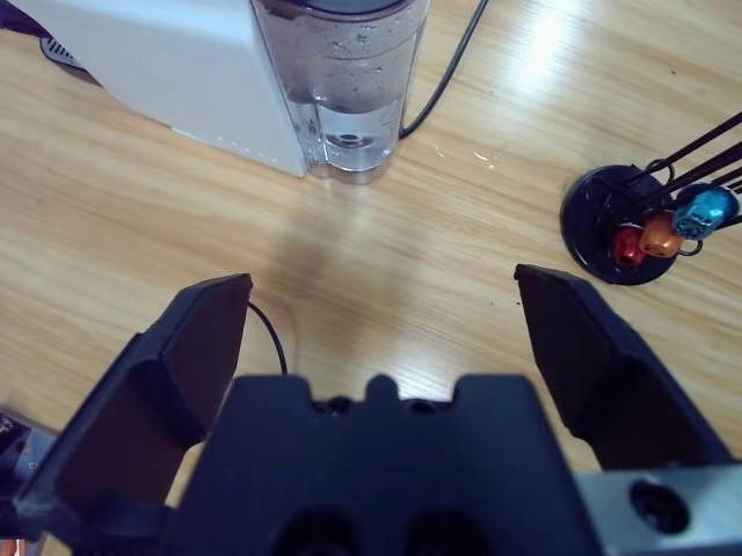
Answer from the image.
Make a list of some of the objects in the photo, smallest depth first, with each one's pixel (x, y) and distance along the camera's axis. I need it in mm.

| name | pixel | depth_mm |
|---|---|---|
| white coffee machine | [295, 87] | 192 |
| blue coffee capsule | [699, 217] | 208 |
| orange coffee capsule | [659, 239] | 241 |
| black capsule holder | [608, 198] | 305 |

